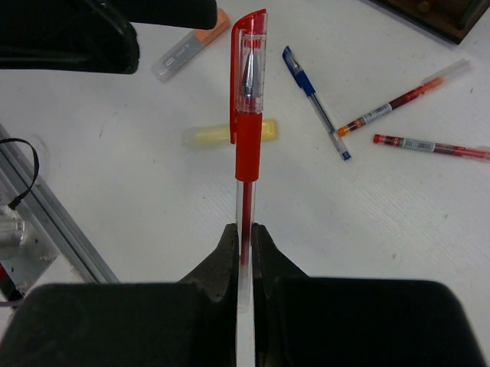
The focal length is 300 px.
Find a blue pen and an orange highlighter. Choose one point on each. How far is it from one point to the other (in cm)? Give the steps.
Blue pen: at (296, 70), depth ≈ 34.2 cm
Orange highlighter: at (197, 38), depth ≈ 38.4 cm
Offset in the image plane ≈ 13.3 cm
Depth offset = 38.4 - 34.2 = 4.2 cm
Straight-line distance = sqrt(offset in the image plane^2 + depth offset^2) = sqrt(13.3^2 + 4.2^2) = 13.9 cm
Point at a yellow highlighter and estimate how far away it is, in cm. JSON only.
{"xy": [196, 138], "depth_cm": 37.8}
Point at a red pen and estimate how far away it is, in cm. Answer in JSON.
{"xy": [249, 34], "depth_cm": 10.7}
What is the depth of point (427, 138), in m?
0.308
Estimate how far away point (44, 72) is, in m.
0.458
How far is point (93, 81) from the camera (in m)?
0.430
